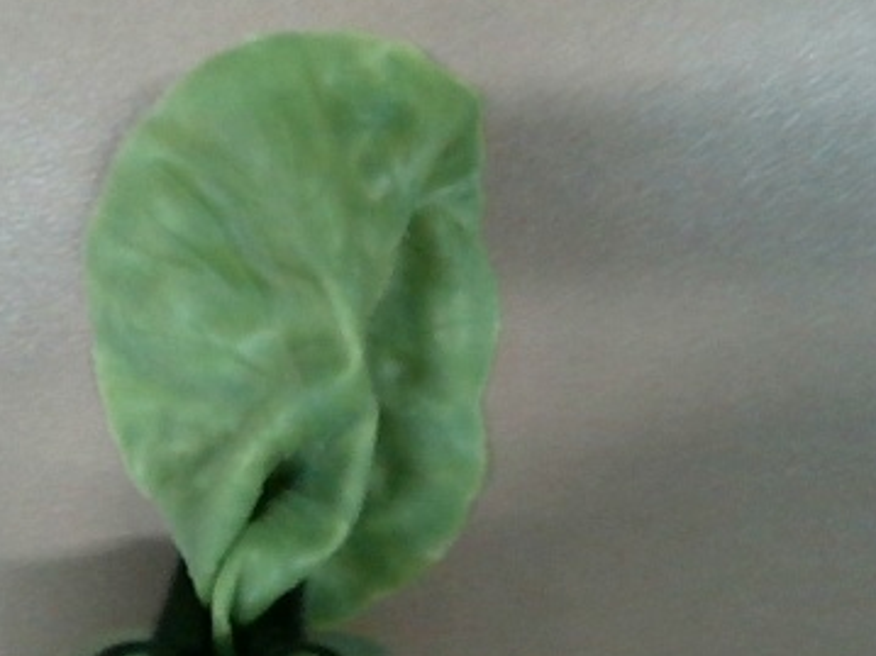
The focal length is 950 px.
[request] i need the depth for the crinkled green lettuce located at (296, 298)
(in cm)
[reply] approx. 14.0 cm
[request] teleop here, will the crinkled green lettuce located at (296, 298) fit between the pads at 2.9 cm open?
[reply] no
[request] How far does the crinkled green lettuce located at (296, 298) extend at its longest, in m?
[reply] approx. 0.091 m
